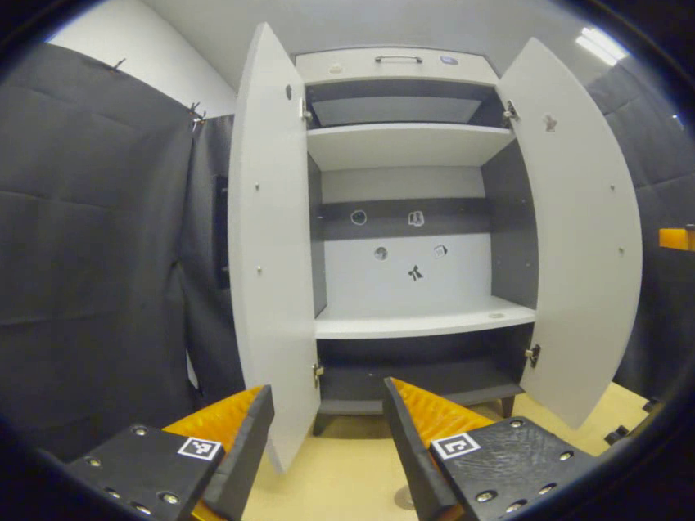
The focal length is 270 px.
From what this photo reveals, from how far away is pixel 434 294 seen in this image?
0.758 meters

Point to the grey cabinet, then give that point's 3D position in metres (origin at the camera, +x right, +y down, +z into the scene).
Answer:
[408, 327], at (0.124, 0.154, 0.506)

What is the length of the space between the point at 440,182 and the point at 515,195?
257 millimetres

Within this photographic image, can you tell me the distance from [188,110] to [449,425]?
1.617 m

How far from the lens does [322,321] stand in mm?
563

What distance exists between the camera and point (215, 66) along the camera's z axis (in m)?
1.658

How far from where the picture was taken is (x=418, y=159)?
2.191 feet

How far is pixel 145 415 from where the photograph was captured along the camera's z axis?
577 millimetres

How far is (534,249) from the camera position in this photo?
1.544 ft

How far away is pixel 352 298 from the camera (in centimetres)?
78.1

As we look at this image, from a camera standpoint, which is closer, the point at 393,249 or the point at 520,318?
the point at 520,318

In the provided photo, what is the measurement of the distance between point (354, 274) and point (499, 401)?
638mm

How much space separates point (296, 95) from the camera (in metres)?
0.406

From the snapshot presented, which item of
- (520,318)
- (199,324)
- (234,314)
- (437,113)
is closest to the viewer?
(234,314)

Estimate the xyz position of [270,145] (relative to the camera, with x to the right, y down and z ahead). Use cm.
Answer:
(-9.6, -16.7, 29.5)

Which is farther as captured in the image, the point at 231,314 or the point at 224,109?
the point at 224,109

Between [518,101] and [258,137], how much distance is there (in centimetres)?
54.4

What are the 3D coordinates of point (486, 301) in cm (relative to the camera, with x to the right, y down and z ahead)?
(39.1, 13.1, 65.2)

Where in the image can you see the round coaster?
[403, 497]
